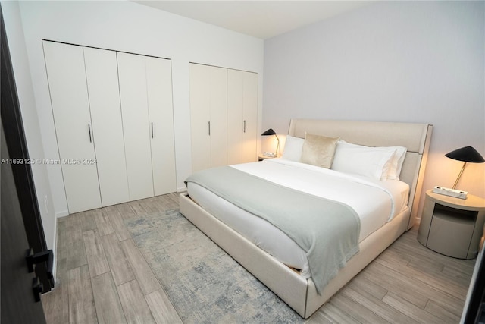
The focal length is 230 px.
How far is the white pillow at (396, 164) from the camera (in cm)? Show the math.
Opposite edges: (393, 146), (398, 179)
Real span ≈ 37.9 cm
Span in the image = √((398 - 393)² + (179 - 146)²) = 33 px
Depth = focal length · real span / span in the image = 230 · 37.9 / 33 = 264.2 cm
